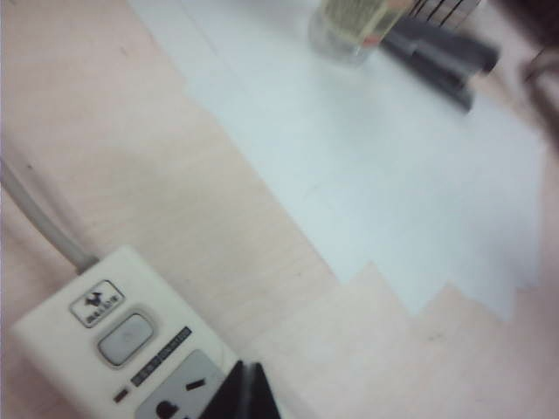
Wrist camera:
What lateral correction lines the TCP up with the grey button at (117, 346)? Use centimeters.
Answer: About 5.8 cm to the left, I think.
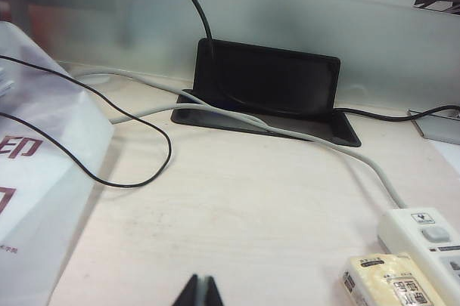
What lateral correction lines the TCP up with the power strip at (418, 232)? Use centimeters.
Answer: About 16.0 cm to the right, I think.
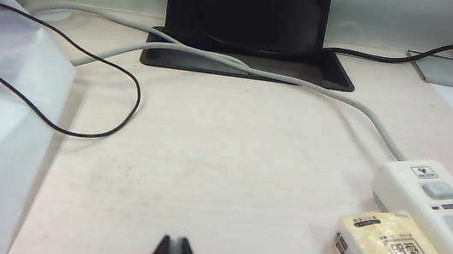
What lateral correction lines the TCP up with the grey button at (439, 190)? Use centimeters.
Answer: About 17.5 cm to the right, I think.
